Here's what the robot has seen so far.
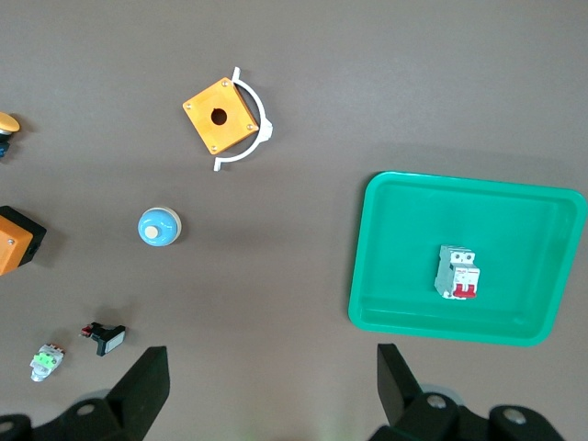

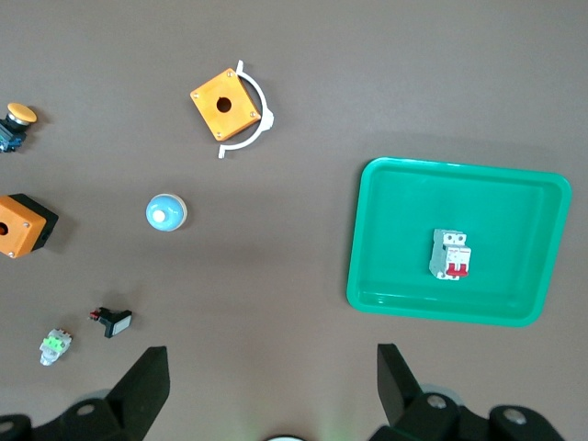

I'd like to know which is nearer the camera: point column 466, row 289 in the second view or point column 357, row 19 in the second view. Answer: Point column 357, row 19 in the second view
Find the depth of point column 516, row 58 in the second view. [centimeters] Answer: 54.2 centimetres
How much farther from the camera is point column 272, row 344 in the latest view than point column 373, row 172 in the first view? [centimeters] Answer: 11.1 centimetres
